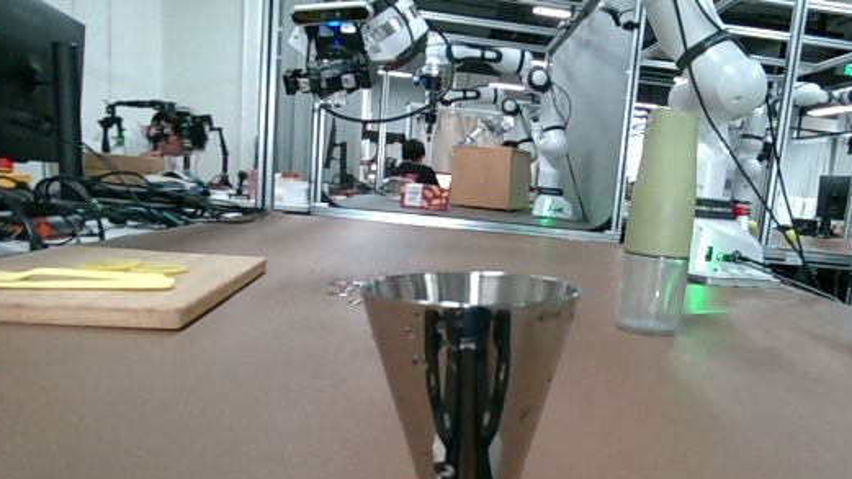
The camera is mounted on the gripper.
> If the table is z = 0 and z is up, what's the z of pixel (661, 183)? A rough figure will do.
about 0.16 metres
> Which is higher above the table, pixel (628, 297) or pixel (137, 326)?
pixel (628, 297)
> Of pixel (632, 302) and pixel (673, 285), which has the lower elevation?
pixel (632, 302)
